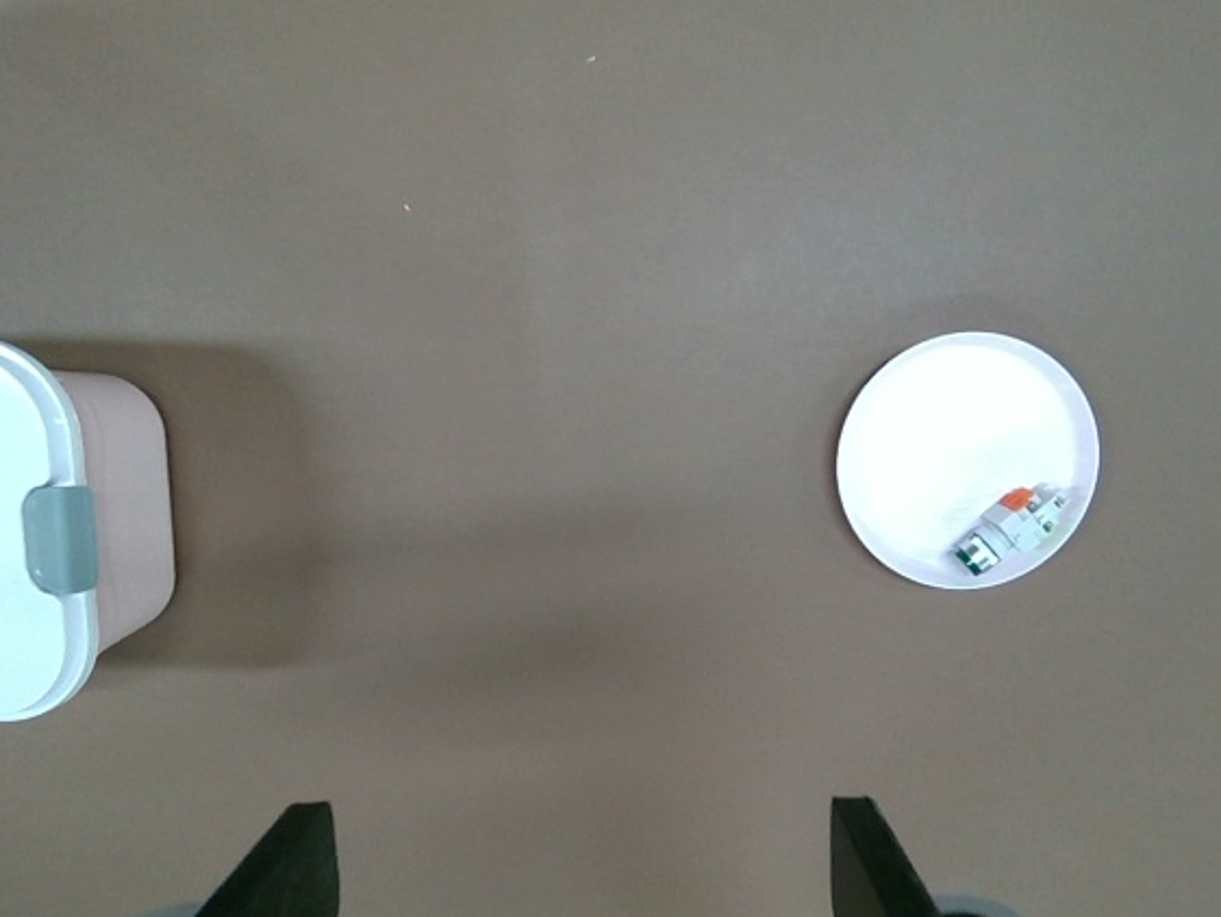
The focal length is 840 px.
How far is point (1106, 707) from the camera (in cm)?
63.8
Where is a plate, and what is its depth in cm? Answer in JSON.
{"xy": [970, 418], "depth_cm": 60.5}
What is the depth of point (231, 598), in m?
0.665
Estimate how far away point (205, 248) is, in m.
0.621
